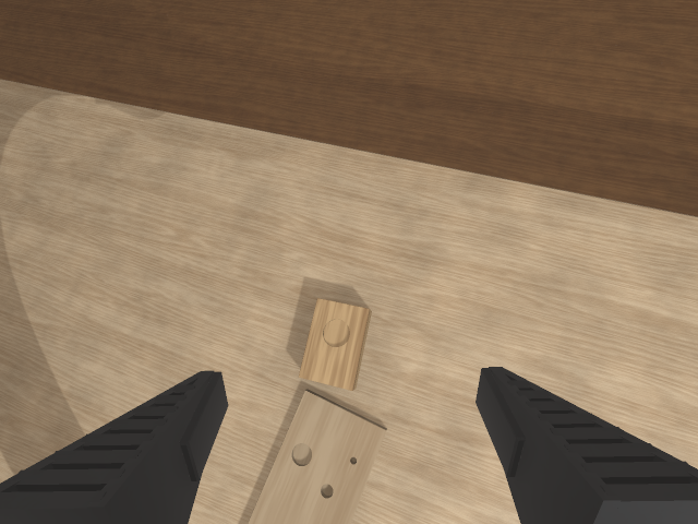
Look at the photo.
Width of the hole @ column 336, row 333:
2.7 centimeters
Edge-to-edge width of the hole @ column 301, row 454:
2.0 centimeters
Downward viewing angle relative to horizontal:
73 degrees
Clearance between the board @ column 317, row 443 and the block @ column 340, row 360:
1.2 centimeters
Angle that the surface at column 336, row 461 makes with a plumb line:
90 degrees
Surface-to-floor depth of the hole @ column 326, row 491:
0.7 centimeters
